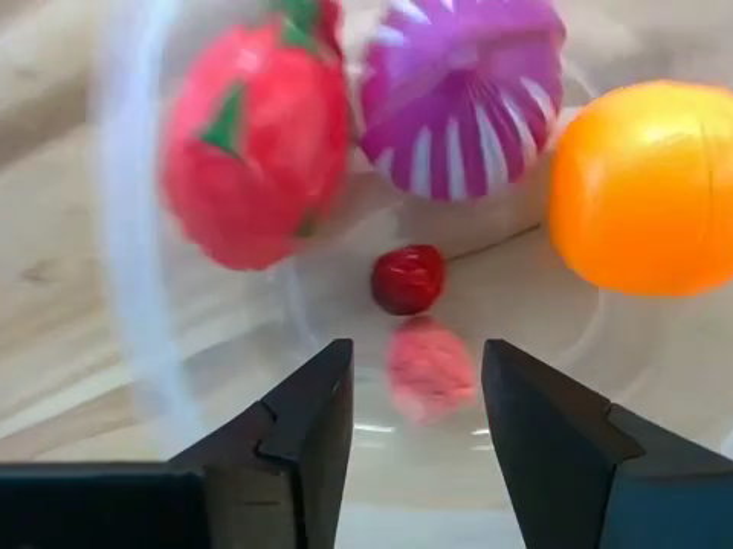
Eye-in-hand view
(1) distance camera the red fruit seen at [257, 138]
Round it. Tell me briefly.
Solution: The camera is separated from the red fruit seen at [257, 138] by 0.11 metres.
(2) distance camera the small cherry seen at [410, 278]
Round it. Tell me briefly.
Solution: The camera is separated from the small cherry seen at [410, 278] by 0.15 metres.
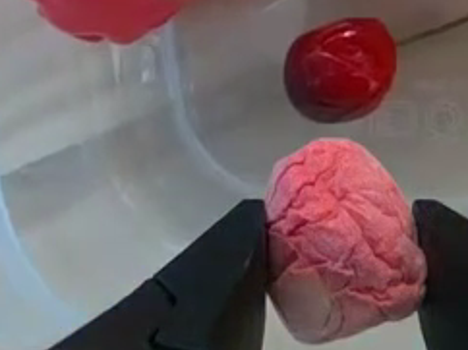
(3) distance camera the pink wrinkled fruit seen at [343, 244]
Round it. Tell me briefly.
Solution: The camera is separated from the pink wrinkled fruit seen at [343, 244] by 0.09 metres.
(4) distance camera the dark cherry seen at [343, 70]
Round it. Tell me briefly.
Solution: The camera is separated from the dark cherry seen at [343, 70] by 0.12 metres.
